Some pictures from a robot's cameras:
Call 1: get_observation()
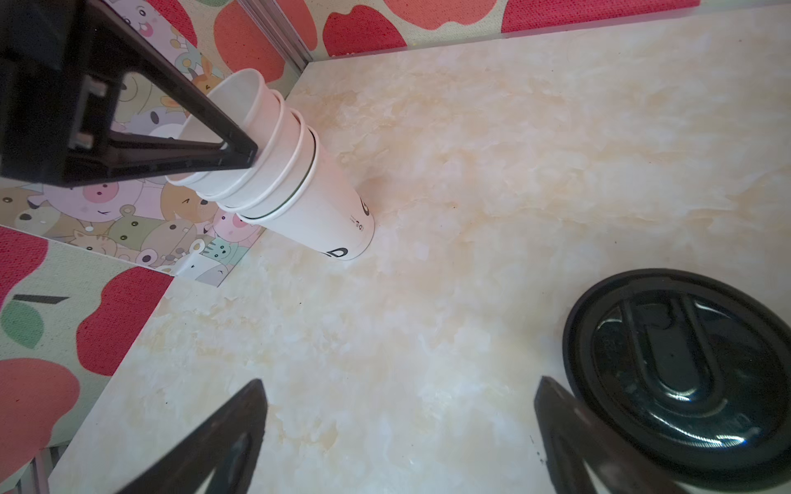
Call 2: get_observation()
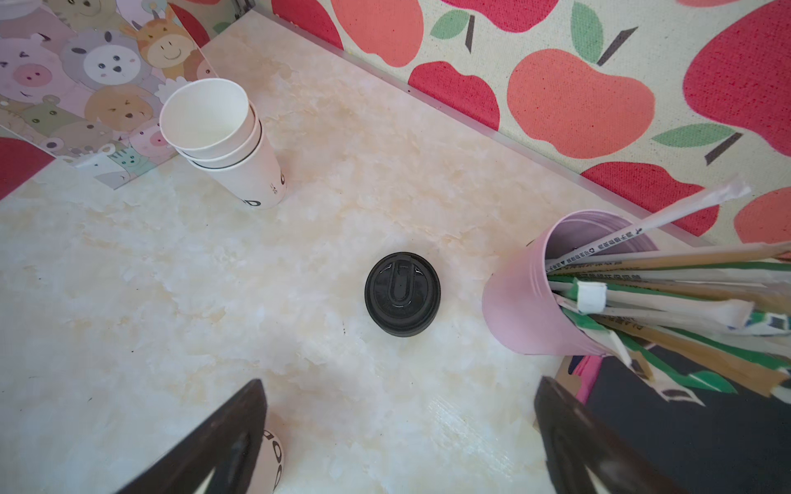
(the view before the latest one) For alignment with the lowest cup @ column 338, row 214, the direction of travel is left.
